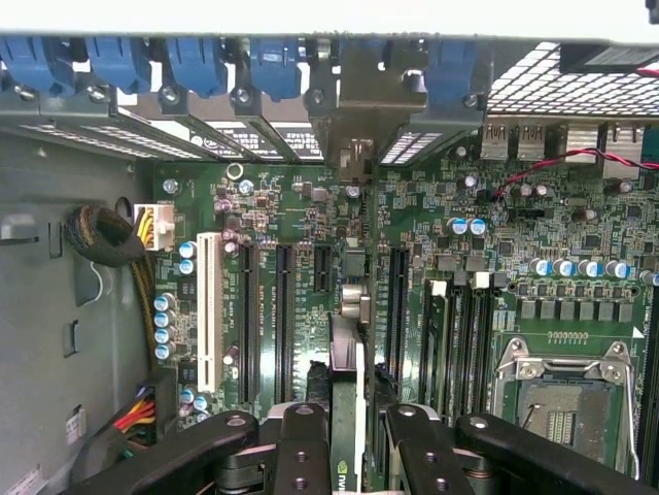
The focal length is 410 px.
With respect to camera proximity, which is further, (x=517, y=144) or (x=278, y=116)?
(x=517, y=144)

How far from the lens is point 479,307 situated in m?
0.221

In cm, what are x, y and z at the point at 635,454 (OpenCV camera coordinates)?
(17.4, 11.4, 22.7)

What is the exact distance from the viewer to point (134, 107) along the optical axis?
0.118 m

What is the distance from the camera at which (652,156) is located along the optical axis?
0.206 meters

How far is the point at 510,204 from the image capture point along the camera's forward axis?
0.711ft

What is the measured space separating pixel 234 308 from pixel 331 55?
0.157 m

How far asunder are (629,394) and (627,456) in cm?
3.7

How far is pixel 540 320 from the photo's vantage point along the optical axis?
8.76 inches

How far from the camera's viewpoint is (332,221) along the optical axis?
0.222 metres

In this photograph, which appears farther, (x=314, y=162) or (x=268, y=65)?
(x=314, y=162)

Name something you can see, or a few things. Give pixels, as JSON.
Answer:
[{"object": "gpu", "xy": [344, 355]}]

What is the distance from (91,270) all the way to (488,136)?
19.8 centimetres

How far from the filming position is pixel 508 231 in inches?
8.62

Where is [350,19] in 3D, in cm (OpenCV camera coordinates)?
(0.4, -3.9, 6.7)

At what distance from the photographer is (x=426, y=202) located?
21.9cm

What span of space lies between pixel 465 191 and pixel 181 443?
0.600 feet

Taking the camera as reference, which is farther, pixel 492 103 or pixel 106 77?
pixel 492 103
